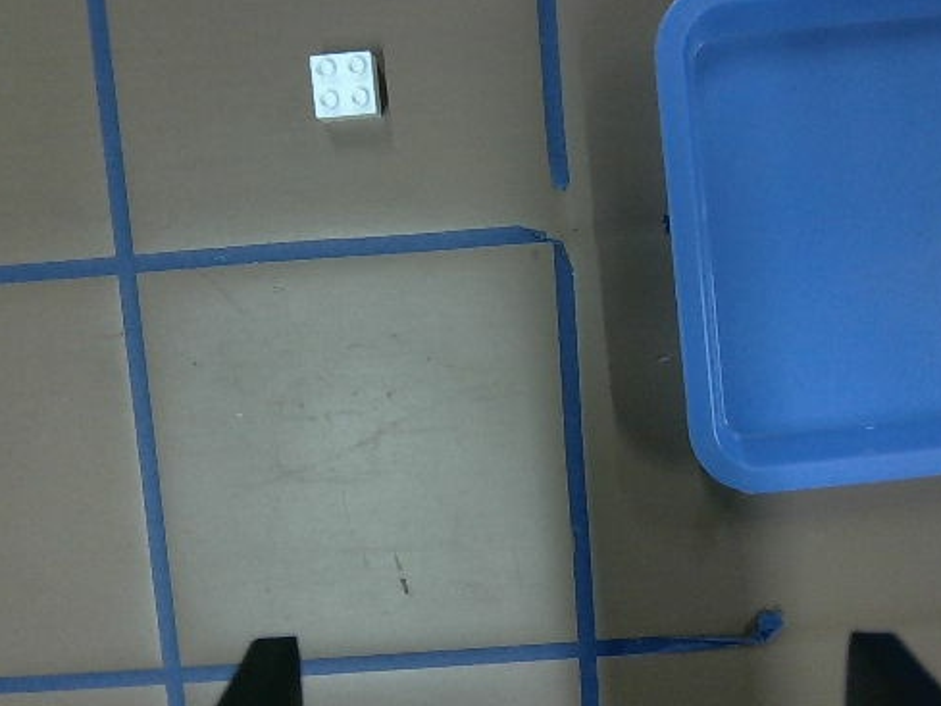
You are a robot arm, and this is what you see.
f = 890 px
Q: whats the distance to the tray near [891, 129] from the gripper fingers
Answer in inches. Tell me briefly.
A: I'd put it at 16 in.
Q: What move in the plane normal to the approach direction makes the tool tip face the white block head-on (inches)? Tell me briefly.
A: It needs 4 in left and 6 in up.
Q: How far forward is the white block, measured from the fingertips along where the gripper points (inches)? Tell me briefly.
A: About 13 in.
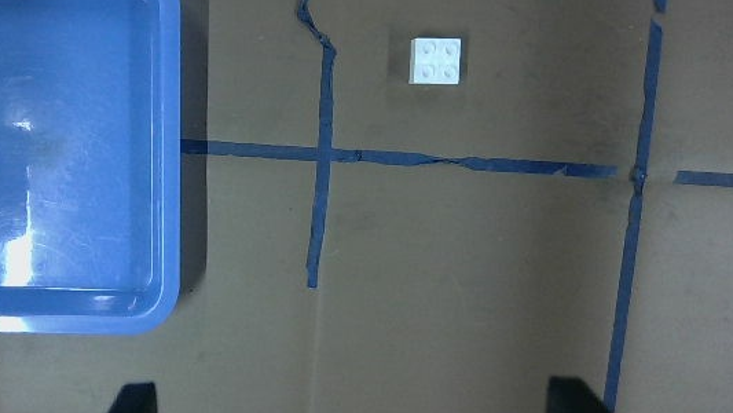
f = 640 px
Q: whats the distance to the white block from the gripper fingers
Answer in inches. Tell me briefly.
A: I'd put it at 13 in.
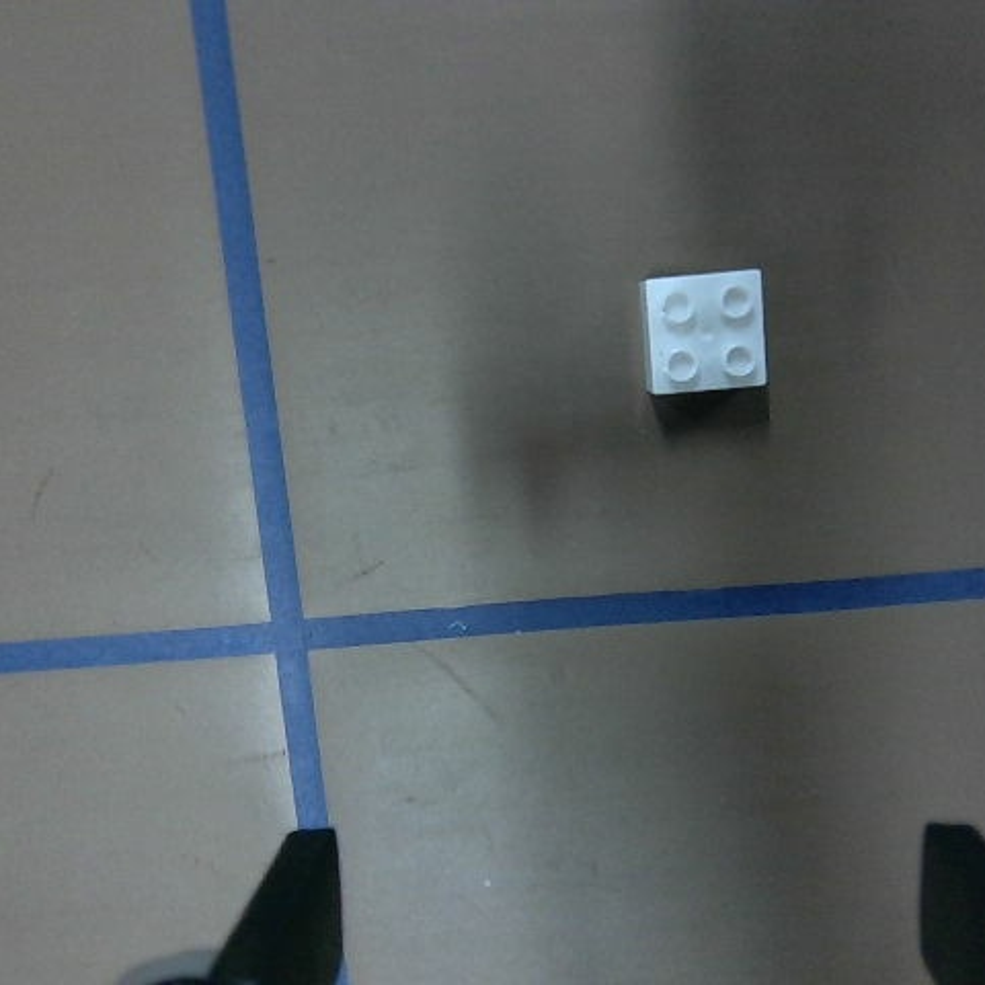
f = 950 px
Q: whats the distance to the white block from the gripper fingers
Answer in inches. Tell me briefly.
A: I'd put it at 6 in.
